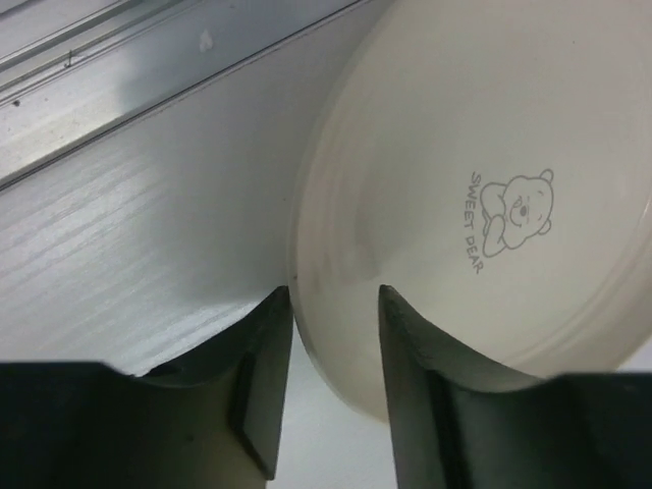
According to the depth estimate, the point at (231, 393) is 6.8 centimetres from the camera.
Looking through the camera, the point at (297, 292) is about 14.4 centimetres away.
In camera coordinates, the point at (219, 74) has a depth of 12.4 centimetres.
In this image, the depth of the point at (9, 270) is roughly 12.6 centimetres.
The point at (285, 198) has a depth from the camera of 14.4 centimetres.
